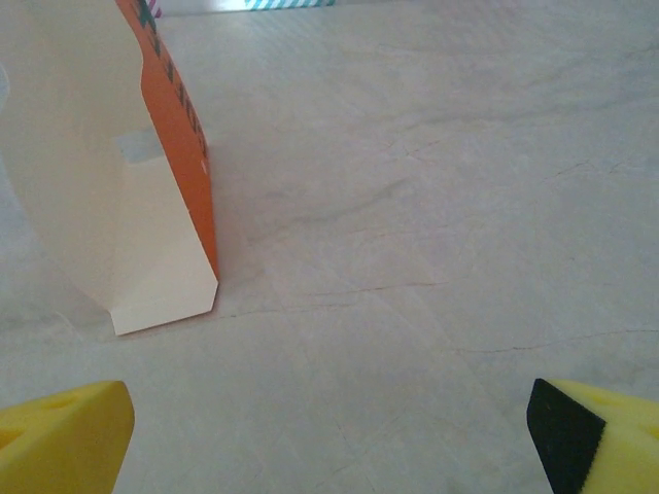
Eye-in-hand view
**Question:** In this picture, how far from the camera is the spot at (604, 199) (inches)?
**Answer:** 8.2 in

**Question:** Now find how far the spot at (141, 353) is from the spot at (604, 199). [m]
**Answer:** 0.240 m

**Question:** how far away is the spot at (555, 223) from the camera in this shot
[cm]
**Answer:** 20.2 cm

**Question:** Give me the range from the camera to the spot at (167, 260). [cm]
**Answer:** 20.5 cm

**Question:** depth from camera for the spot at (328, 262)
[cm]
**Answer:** 19.9 cm

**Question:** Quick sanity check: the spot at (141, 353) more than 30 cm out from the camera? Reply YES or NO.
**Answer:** NO

